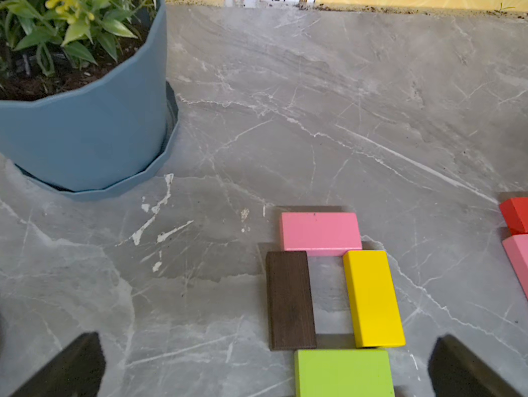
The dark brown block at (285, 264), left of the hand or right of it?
The dark brown block at (285, 264)? right.
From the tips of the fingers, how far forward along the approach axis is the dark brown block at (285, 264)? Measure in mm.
Approx. 122 mm.
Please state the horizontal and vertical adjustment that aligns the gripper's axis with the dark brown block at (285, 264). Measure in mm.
It's 18 mm to the right and 83 mm down.
